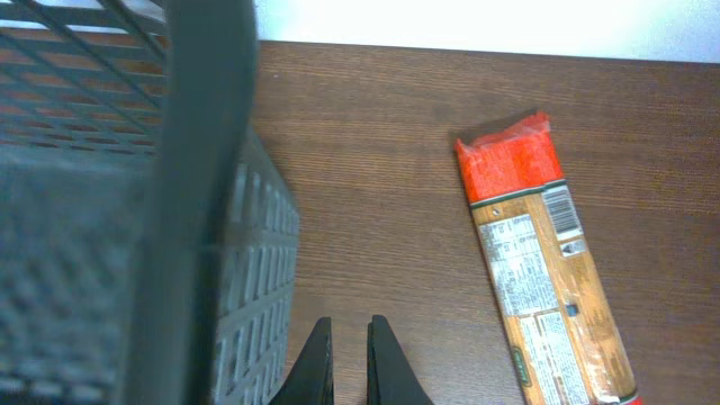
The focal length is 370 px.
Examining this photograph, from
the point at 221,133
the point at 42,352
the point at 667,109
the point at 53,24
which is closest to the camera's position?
the point at 221,133

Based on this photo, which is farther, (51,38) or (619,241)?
(619,241)

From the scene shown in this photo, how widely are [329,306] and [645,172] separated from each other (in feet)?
1.06

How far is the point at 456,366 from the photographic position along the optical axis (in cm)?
32.6

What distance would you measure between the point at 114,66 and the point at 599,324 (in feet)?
1.25

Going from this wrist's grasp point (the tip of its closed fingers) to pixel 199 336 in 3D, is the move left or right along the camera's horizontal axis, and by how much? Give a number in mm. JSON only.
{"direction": "left", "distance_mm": 31}

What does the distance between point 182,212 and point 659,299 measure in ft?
1.33

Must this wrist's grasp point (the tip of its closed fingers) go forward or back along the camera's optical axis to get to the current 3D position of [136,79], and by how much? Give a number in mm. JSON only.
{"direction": "forward", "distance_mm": 98}

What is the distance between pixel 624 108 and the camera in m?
0.35

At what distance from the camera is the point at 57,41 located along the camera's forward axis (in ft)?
0.53

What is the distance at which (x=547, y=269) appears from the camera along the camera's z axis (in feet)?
1.00

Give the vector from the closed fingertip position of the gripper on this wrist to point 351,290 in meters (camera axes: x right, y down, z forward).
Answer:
(-0.005, 0.048, 0.246)

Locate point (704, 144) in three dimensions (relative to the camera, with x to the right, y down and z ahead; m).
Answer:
(0.328, -0.054, 0.341)

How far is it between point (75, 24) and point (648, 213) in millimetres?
437

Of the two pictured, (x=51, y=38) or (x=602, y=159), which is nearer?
(x=51, y=38)

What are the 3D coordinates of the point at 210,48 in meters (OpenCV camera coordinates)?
(-0.031, -0.032, 0.076)

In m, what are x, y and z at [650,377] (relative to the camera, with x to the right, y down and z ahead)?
(0.256, 0.153, 0.315)

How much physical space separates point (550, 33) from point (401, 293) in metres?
0.27

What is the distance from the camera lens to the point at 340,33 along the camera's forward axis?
35.9 cm

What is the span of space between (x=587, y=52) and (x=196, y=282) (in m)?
0.41

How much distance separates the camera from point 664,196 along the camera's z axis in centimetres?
33.6

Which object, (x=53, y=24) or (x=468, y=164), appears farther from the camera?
(x=468, y=164)

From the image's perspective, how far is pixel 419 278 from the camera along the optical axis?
1.112 feet

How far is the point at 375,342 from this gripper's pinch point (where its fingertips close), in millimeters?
18

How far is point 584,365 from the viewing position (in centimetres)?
29.2

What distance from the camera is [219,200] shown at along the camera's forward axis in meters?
0.08

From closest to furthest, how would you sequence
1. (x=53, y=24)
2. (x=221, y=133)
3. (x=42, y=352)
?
(x=221, y=133), (x=53, y=24), (x=42, y=352)
